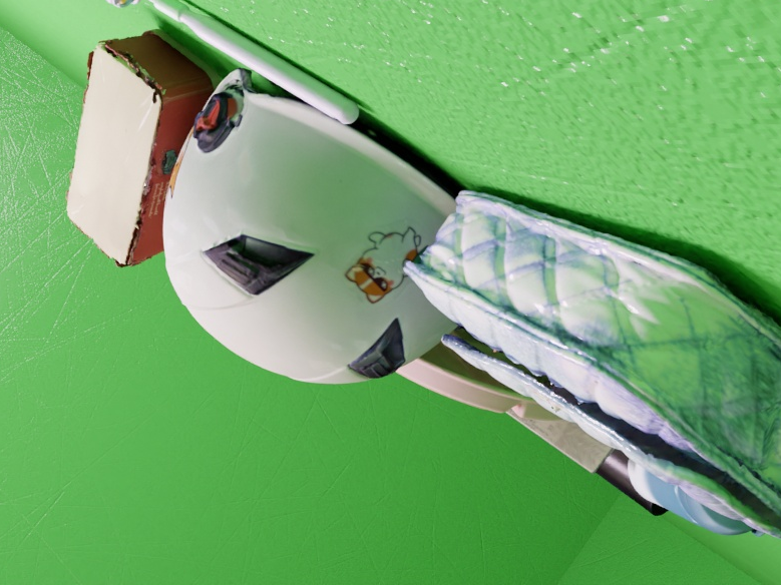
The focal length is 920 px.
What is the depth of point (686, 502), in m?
0.724
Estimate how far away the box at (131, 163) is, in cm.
69.9
